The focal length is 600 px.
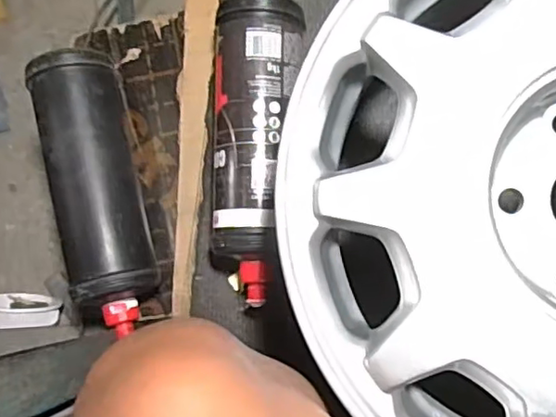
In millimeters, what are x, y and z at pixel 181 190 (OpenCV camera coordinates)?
(-95, -18, 602)

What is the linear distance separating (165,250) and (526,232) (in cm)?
34.4

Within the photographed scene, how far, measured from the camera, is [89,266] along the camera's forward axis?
1.756 ft

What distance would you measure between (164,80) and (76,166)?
0.14 metres

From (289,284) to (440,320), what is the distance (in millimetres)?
97

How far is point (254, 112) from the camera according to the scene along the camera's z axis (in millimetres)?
519

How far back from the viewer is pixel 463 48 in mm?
377

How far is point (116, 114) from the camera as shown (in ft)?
1.88

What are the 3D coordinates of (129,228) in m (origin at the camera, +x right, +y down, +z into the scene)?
(-0.134, 0.018, 0.553)

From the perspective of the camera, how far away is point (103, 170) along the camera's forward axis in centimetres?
55.8

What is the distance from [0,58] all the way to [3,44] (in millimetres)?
22

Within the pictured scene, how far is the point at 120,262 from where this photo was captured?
0.54 metres

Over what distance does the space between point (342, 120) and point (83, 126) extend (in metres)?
0.26

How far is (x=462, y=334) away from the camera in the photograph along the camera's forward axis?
36.5cm

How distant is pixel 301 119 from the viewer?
15.32 inches

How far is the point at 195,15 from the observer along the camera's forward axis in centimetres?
61.9

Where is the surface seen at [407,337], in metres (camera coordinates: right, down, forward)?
(0.082, 0.081, 0.371)
